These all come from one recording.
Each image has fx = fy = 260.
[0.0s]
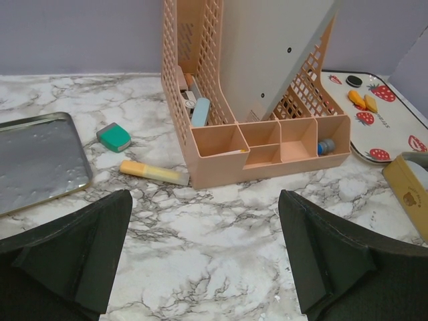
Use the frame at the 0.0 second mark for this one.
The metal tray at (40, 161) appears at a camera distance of 17.2 inches.
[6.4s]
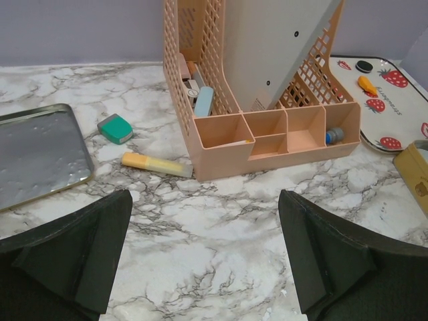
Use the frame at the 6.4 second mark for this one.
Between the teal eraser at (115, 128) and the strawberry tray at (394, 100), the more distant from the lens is the strawberry tray.
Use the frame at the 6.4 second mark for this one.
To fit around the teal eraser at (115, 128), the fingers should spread 2.2 inches.
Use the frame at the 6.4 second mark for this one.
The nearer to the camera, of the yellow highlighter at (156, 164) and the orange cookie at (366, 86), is the yellow highlighter.
